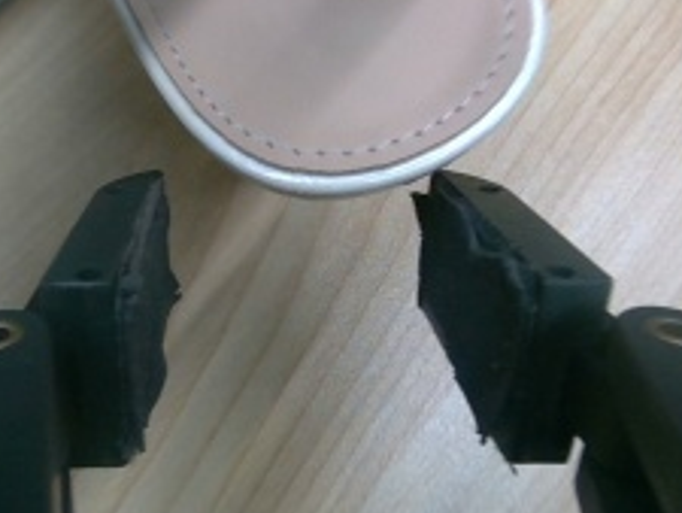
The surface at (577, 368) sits 0.085 metres from the camera.
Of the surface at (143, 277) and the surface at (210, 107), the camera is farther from the surface at (210, 107).
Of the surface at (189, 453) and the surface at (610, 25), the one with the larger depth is the surface at (610, 25).
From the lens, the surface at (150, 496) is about 0.131 metres away.
